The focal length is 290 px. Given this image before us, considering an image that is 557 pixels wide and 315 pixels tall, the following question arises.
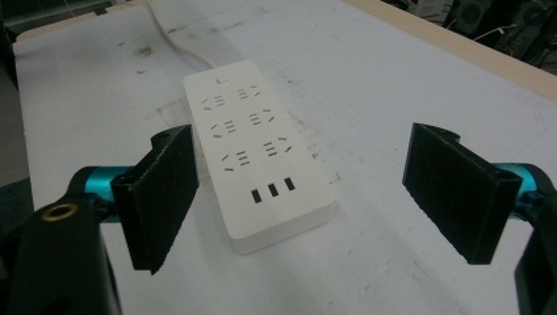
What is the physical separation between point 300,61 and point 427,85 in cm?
16.3

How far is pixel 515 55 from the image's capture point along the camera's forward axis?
4.454 feet

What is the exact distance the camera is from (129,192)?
7.1 cm

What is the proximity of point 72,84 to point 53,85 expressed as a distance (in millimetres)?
27

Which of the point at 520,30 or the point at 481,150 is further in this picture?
the point at 520,30

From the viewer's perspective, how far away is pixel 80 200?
0.230ft

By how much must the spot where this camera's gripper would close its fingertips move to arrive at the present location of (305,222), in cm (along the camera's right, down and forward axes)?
(1.2, 4.4, 10.7)

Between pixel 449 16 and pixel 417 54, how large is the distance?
140.4cm

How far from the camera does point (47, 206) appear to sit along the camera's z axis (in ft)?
0.224

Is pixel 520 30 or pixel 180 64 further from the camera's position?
pixel 520 30

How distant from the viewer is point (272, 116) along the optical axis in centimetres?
27.8

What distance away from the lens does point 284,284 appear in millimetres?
207

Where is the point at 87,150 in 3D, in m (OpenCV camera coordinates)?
(-0.204, -0.007, 0.304)

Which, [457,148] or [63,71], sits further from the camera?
[63,71]

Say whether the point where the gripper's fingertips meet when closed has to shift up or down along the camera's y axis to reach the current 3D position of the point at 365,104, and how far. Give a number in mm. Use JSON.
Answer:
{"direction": "up", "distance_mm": 67}

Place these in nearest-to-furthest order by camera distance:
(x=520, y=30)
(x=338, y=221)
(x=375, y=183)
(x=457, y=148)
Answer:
(x=457, y=148)
(x=338, y=221)
(x=375, y=183)
(x=520, y=30)

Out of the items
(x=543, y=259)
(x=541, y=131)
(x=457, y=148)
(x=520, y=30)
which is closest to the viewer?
(x=543, y=259)

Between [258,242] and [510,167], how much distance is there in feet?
0.543

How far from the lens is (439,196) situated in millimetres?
93

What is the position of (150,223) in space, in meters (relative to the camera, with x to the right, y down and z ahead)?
(-0.035, 0.018, 0.078)

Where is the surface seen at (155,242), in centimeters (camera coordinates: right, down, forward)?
(-3.5, 2.4, 8.0)

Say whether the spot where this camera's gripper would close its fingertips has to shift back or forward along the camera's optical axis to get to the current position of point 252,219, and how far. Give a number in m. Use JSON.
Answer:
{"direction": "forward", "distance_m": 0.096}

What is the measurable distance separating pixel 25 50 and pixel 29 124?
0.199 m

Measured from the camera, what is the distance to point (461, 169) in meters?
0.083

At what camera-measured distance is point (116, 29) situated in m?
0.476

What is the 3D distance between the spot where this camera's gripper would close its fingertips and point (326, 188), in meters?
0.114

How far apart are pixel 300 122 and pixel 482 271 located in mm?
203
